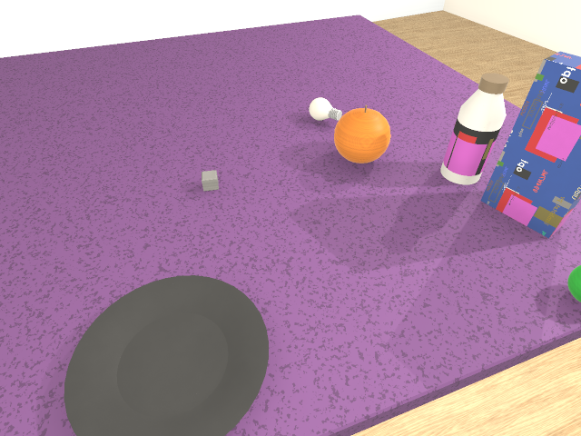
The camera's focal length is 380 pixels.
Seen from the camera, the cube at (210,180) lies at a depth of 50.2 cm.
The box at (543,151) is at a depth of 40.8 cm.
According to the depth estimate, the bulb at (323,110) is 62.7 cm from the camera.
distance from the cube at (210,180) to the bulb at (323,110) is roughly 24.1 cm
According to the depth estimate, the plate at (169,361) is 33.4 cm from the camera.
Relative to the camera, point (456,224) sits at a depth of 46.4 cm.
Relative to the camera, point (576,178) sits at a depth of 39.5 cm.
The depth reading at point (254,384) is 30.8 cm.
